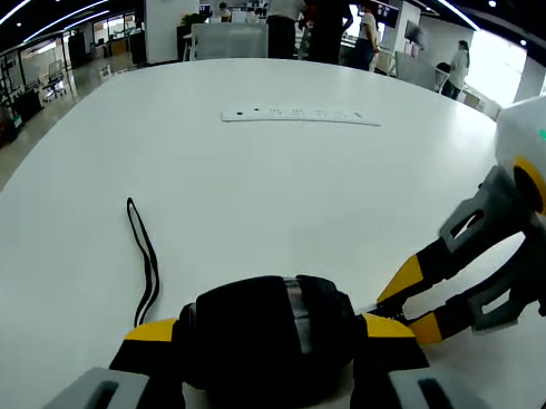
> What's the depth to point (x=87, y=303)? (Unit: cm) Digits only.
13.5
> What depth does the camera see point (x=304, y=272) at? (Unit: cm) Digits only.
17.6
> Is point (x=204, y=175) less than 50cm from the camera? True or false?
true
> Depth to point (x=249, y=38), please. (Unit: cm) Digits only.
147.9
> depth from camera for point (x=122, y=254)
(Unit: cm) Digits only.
17.5
